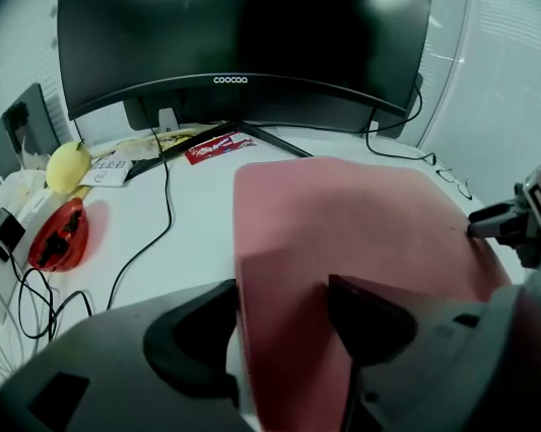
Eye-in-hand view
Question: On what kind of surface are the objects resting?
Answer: A white desk.

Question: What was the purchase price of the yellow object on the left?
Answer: The price of the yellow object cannot be determined from the photo.

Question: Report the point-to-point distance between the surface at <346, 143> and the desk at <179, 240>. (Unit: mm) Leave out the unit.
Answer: 374

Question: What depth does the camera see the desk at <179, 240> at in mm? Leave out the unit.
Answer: 128

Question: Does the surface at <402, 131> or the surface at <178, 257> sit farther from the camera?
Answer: surface at <402, 131>

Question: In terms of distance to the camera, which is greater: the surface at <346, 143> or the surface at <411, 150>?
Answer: surface at <411, 150>

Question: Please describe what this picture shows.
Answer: The picture shows a robotic gripper's dark fingers above a pink mat on a white desk, with a curved black monitor behind it and cables, a red container and a yellow object to the left.

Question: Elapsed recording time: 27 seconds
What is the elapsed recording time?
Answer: The elapsed recording time is 27 seconds.

